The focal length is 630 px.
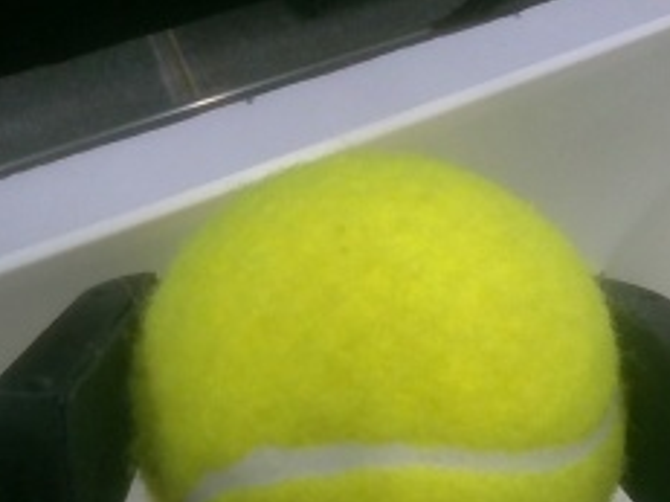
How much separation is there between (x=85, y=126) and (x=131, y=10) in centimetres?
24.2

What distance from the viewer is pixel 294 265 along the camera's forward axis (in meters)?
0.07

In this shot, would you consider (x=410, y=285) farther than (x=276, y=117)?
No

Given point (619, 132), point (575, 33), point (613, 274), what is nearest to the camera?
point (619, 132)

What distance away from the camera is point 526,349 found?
0.07 meters

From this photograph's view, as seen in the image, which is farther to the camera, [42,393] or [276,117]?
[276,117]

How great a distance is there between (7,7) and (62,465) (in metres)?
1.08

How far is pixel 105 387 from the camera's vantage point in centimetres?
7.3

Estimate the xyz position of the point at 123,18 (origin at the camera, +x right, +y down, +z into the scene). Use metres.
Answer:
(-0.356, -0.389, 1.052)

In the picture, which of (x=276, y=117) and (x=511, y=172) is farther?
(x=276, y=117)

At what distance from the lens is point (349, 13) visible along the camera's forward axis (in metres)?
1.35

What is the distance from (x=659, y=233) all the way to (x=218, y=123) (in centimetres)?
15.8

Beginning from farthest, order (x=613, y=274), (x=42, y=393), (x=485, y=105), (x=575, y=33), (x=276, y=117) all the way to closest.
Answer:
(x=575, y=33) > (x=276, y=117) > (x=613, y=274) > (x=485, y=105) > (x=42, y=393)

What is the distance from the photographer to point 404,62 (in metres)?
0.26

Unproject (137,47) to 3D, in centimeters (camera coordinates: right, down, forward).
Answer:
(-40.4, -41.5, 128.4)

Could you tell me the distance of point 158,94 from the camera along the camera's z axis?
121.3 centimetres

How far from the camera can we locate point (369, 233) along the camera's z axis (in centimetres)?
7.3

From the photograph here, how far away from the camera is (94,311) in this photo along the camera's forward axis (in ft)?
0.29

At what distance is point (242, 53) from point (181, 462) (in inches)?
50.60

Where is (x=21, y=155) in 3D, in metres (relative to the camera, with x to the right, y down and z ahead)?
(-0.570, -0.174, 1.126)

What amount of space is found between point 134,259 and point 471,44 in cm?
21.1

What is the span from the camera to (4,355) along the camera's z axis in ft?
0.35
